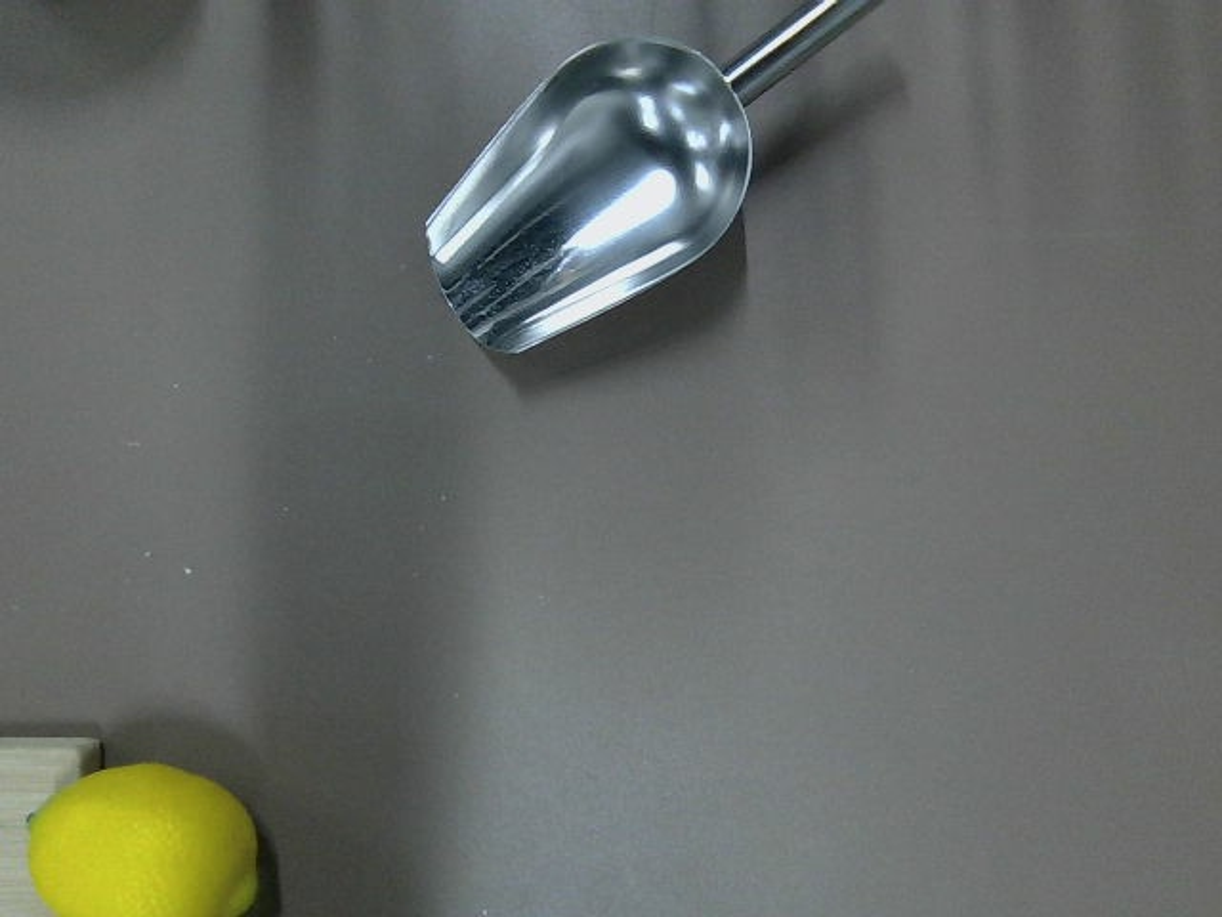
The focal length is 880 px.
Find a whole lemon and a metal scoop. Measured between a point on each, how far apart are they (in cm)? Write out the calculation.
Whole lemon: at (136, 843), depth ≈ 33.5 cm
Metal scoop: at (590, 193), depth ≈ 36.2 cm
Offset in the image plane ≈ 30.8 cm
Depth offset = 36.2 - 33.5 = 2.7 cm
Straight-line distance = √(offset in the image plane² + depth offset²) = √(30.8² + 2.7²) = 30.9 cm
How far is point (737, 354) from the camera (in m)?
0.389
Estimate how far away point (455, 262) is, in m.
0.376
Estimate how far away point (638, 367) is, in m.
0.390
